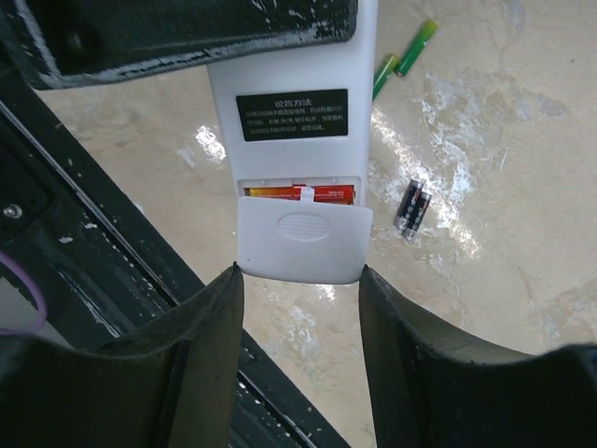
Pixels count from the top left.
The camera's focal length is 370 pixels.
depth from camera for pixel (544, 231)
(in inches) About 12.3 in.
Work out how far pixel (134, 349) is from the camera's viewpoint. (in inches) About 2.6 in.
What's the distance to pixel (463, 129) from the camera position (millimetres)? About 300 mm.
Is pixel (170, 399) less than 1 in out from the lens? No.
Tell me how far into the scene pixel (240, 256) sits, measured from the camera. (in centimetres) About 14.2 cm.
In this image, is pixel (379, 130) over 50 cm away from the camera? No.
